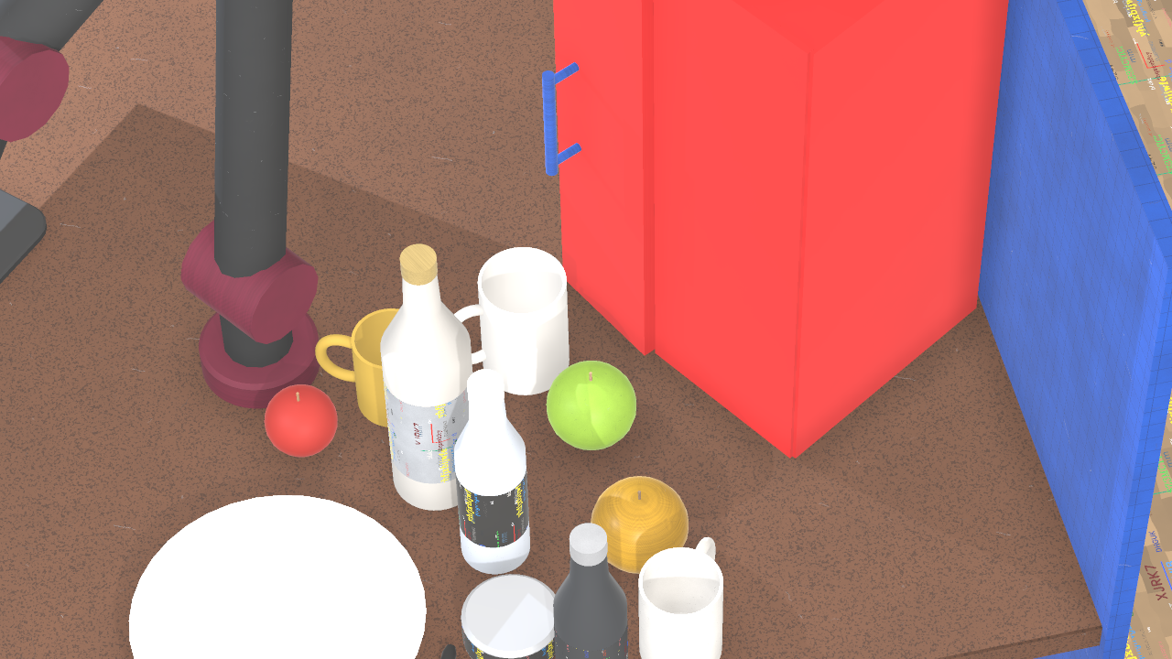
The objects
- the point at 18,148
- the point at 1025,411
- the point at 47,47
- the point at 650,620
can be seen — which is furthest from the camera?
the point at 18,148

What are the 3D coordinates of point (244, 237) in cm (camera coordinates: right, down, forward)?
(-29.2, -7.9, 315.2)

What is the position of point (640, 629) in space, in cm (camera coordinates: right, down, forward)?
(4.6, 25.1, 309.3)

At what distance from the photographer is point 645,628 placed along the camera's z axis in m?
3.074

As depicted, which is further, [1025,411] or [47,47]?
[1025,411]

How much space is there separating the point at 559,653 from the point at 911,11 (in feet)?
1.953

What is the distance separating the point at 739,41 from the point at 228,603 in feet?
2.228

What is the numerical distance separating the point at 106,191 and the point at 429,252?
551mm

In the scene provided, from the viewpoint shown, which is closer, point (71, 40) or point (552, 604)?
point (552, 604)

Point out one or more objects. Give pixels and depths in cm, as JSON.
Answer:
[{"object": "mug", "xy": [681, 604], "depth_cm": 313.7}]

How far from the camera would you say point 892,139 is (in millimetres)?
3025

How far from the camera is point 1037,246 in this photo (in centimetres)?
311.3

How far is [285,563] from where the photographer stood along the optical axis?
10.451ft

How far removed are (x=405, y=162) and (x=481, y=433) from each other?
49.8cm

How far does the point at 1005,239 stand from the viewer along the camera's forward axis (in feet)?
10.561

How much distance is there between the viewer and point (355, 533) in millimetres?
3189

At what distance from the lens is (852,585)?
3.166 metres

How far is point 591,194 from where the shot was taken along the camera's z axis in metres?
3.232
